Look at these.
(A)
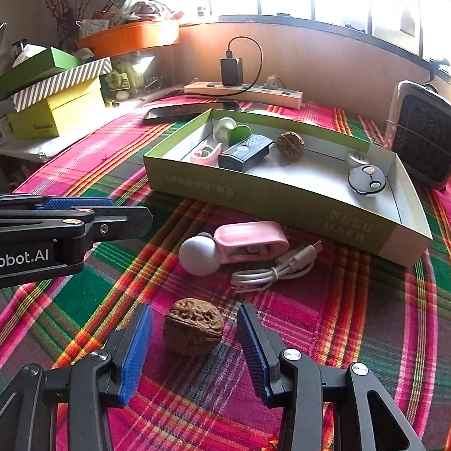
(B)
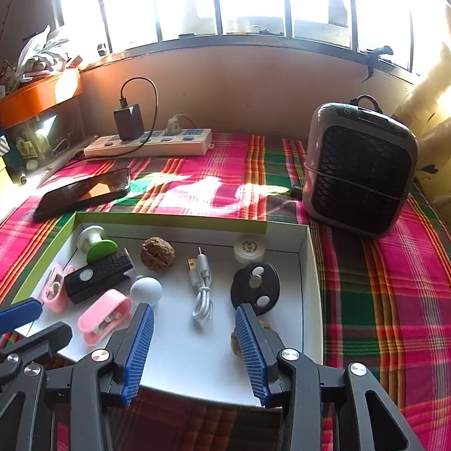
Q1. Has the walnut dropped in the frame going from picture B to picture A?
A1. yes

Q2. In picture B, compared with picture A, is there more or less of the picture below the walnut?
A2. more

